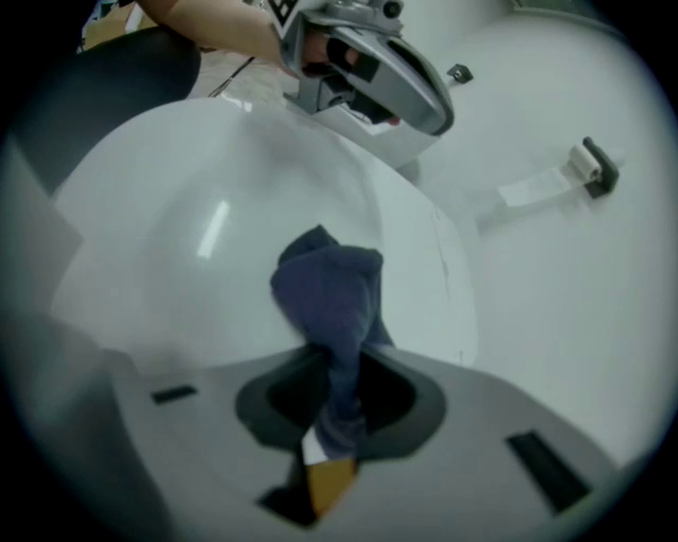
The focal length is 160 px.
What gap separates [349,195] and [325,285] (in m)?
0.118

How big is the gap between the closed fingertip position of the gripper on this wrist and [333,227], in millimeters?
100

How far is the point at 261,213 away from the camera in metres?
0.110

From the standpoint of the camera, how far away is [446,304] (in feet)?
0.815

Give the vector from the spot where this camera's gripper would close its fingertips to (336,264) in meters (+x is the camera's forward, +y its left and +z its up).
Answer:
(0.002, -0.004, 0.056)

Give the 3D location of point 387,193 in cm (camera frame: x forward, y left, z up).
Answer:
(22.7, -7.2, 11.5)

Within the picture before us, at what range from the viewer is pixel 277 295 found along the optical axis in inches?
3.91

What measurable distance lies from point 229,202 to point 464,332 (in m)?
0.428

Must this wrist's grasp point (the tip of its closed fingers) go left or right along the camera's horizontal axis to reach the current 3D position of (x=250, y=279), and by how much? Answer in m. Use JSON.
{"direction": "left", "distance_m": 0.051}

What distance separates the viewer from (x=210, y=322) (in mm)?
75

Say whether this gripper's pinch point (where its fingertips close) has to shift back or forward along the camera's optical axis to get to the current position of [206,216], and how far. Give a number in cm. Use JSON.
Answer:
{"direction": "back", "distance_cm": 2.1}

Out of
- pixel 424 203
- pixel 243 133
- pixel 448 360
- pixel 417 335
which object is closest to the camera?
pixel 243 133

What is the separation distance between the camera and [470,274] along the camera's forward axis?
482mm

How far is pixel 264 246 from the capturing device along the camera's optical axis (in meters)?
0.106

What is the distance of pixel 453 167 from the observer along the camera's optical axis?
607 millimetres

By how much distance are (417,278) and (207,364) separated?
23.7 cm

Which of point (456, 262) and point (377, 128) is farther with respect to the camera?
point (377, 128)

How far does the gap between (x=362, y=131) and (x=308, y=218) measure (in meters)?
0.676

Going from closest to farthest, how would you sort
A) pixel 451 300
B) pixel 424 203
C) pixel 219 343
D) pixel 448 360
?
pixel 219 343
pixel 448 360
pixel 451 300
pixel 424 203

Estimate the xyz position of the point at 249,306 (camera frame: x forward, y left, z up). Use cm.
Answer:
(9.1, 5.7, -2.4)

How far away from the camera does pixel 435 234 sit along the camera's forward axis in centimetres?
30.3

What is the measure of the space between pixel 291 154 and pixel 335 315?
0.161 m

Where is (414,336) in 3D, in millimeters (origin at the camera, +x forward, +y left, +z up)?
(173, -89, -82)

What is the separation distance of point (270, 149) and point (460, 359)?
0.426 m

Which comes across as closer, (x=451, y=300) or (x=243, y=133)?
(x=243, y=133)

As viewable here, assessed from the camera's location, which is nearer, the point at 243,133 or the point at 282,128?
the point at 243,133

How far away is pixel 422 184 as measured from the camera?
30.06 inches
